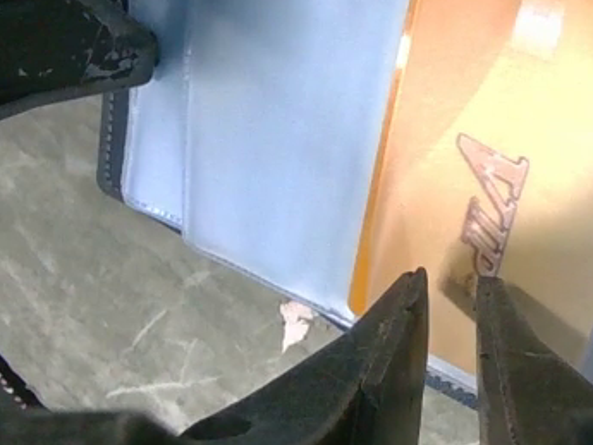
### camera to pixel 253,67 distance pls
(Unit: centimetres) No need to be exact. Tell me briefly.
From the viewpoint of this photo, pixel 253,67 is 18 centimeters away.

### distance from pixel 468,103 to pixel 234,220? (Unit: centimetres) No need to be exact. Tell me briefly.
The distance separating pixel 468,103 and pixel 234,220 is roughly 7 centimeters.

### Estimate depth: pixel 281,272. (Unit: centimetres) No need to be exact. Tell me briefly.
Pixel 281,272 appears at a camera distance of 19 centimeters.

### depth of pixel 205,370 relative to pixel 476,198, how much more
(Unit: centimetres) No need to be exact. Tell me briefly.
Depth-wise, pixel 205,370 exceeds pixel 476,198 by 8 centimeters.

